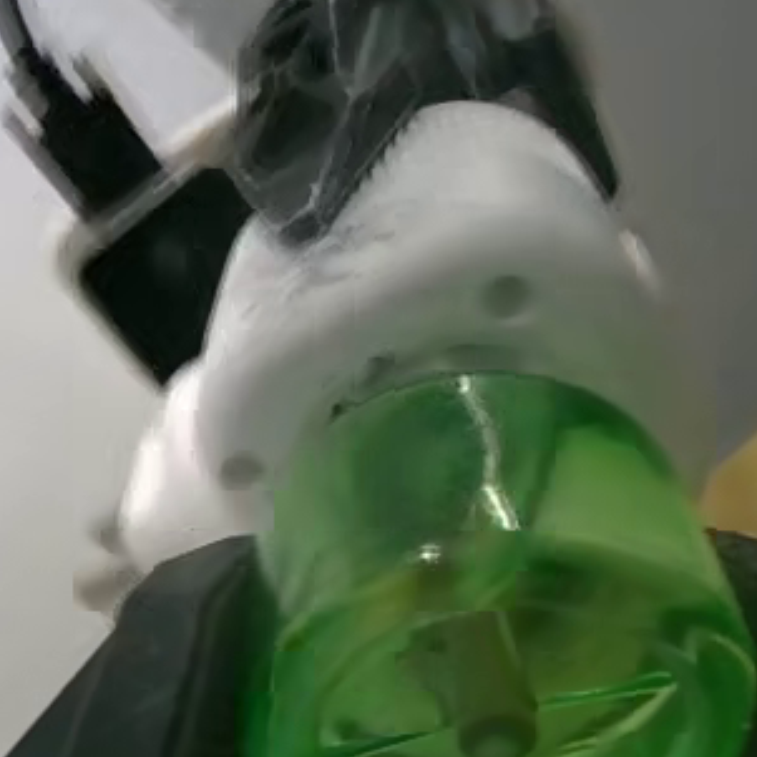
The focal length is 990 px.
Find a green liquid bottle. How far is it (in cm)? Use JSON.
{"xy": [504, 697], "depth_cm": 8.1}
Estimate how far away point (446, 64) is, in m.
0.12
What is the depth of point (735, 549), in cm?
8.2
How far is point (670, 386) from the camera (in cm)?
10.4
